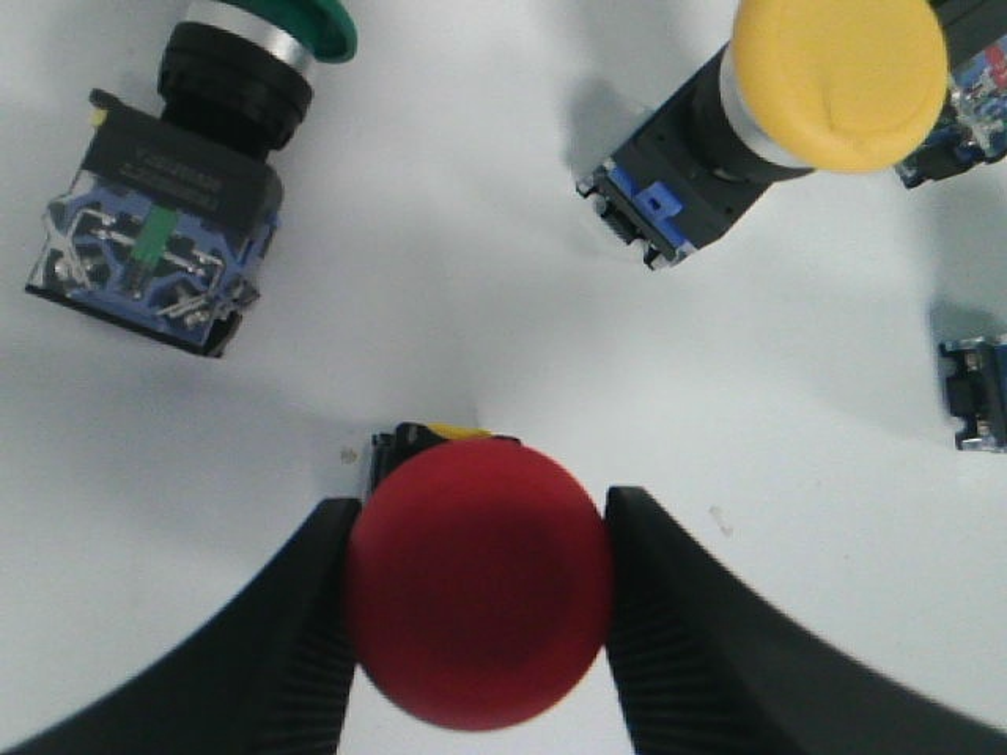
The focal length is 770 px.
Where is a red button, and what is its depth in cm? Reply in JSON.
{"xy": [477, 604], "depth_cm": 9.6}
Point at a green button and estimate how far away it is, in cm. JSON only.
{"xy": [188, 191], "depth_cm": 15.9}
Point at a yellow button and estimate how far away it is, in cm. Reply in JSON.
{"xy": [836, 79], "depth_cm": 12.7}
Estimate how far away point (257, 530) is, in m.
0.187
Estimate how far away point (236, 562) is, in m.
0.186
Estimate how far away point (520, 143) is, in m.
0.209
